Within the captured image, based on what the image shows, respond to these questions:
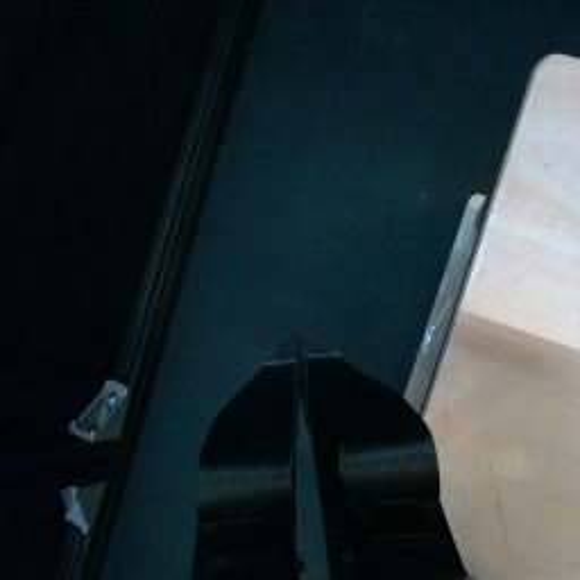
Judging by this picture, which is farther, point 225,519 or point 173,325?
point 173,325

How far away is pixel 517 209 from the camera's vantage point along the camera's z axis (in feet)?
0.442

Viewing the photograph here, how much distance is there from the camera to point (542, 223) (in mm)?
132

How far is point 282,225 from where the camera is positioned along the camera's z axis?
275 mm

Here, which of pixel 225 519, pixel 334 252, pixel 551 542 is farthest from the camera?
pixel 334 252

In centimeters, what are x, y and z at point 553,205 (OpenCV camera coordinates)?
(9.9, -2.5, 13.2)

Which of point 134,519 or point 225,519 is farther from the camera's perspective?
point 134,519

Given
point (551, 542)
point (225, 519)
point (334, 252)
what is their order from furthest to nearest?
point (334, 252) → point (551, 542) → point (225, 519)

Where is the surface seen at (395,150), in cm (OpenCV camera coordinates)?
(7.8, -8.0, 26.6)

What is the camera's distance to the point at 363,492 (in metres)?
0.071

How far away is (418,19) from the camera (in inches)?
10.98

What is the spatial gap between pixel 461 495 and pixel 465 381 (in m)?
0.030

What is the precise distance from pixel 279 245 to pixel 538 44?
0.219 m

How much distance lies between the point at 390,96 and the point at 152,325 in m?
0.230

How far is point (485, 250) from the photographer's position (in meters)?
0.135

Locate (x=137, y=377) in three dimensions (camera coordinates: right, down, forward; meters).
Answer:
(-0.121, 0.050, 0.278)

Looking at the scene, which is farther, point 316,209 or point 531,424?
point 316,209

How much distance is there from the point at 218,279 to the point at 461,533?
20.8cm

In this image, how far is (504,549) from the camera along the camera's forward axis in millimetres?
118

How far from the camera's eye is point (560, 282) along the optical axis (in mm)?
127

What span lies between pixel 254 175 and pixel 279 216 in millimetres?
35

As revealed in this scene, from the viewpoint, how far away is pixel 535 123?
13.8 cm

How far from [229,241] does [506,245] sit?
19.9 cm
